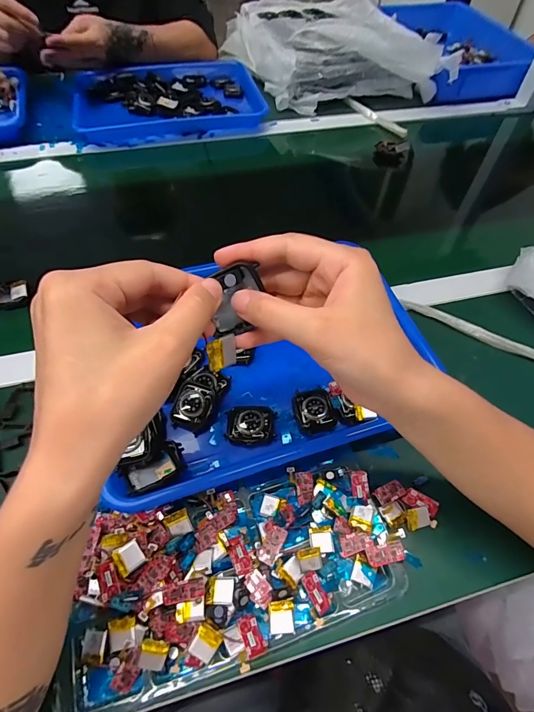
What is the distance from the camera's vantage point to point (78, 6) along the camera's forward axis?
83.5 centimetres

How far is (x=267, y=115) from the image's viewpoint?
0.671 meters

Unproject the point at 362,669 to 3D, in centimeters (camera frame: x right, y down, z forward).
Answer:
(9.6, 31.4, 35.4)

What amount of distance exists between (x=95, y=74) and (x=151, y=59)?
0.118 metres

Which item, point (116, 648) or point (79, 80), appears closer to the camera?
point (116, 648)

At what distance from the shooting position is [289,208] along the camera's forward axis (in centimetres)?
230.6

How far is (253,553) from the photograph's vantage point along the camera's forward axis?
295 mm

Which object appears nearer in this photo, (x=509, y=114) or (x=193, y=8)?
(x=509, y=114)

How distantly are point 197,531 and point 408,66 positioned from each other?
0.834m

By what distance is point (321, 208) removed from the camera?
7.562 feet

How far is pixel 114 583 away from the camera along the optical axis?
270 mm

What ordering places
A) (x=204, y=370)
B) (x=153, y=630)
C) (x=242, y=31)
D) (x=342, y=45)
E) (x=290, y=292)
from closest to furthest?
(x=290, y=292)
(x=153, y=630)
(x=204, y=370)
(x=342, y=45)
(x=242, y=31)

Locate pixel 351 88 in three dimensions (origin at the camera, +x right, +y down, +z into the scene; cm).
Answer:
(15.7, -48.9, 71.2)

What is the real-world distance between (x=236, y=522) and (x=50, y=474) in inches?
7.40

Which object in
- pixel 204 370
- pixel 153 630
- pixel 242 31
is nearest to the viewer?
pixel 153 630

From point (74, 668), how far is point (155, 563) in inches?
3.39

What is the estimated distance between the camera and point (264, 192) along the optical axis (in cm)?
223.4

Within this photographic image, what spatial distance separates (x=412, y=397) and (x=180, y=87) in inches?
31.47

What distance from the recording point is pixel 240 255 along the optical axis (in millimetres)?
217

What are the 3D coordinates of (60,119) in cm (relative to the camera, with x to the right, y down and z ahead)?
(-36.5, -41.8, 70.5)

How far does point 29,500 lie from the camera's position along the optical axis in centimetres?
16.4

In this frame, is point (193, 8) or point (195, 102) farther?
point (193, 8)

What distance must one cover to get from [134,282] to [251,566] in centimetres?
23.2
